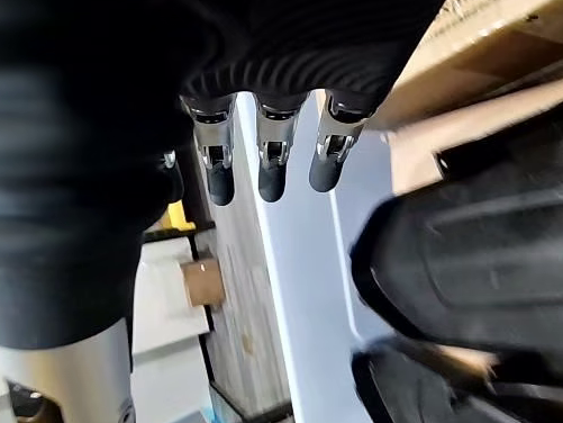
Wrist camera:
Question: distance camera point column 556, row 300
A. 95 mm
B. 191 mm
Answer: B. 191 mm

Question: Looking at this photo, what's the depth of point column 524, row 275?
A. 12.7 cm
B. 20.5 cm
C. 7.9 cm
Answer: B. 20.5 cm

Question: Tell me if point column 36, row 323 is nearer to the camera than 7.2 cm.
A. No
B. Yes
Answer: B. Yes

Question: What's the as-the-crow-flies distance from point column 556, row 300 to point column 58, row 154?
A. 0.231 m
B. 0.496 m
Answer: A. 0.231 m

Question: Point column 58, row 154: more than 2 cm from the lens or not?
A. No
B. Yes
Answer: B. Yes

